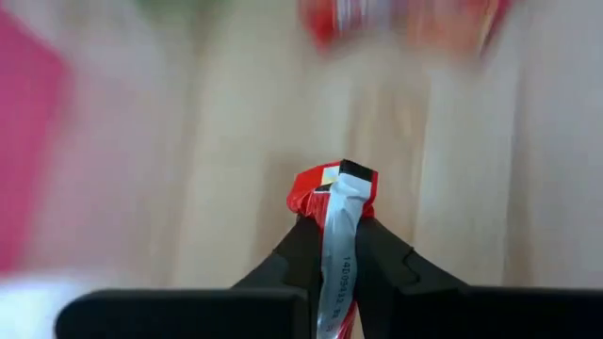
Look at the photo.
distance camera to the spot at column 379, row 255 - 0.073m
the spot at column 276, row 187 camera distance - 0.180m
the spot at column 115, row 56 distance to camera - 0.217m
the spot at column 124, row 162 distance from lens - 0.203m
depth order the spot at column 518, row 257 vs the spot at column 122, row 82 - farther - the spot at column 122, row 82
